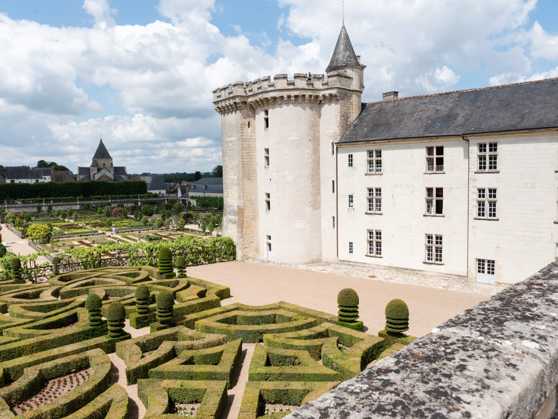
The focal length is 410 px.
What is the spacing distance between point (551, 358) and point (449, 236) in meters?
24.0

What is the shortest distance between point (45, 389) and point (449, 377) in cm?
1352

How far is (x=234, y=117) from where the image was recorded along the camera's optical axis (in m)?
32.7

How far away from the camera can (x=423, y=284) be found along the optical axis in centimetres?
2403

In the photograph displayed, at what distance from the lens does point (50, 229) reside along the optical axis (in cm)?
4255

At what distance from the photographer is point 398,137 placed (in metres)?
26.2

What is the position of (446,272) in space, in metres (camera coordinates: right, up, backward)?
(10.31, -3.88, -24.93)

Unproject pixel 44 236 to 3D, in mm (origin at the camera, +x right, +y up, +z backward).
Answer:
(-23340, -2696, -41557)

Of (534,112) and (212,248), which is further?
(212,248)

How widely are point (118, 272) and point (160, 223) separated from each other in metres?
27.6

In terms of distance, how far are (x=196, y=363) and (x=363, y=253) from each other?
58.4 feet

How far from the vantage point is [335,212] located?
30.0 metres

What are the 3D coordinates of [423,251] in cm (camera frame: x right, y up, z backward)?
(921, -267, -2577)

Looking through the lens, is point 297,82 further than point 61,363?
Yes

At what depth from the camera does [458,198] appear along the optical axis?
2419 cm

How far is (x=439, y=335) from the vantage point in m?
2.80

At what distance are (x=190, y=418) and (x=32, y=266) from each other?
27313 millimetres

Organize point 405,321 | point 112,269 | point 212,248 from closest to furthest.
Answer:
point 405,321 < point 112,269 < point 212,248

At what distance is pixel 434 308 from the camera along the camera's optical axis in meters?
19.3

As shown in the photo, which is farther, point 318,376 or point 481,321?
point 318,376

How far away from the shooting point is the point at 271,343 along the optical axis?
14.5m

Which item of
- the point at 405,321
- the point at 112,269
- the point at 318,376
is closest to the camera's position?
the point at 318,376

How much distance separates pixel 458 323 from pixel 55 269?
29.0 meters
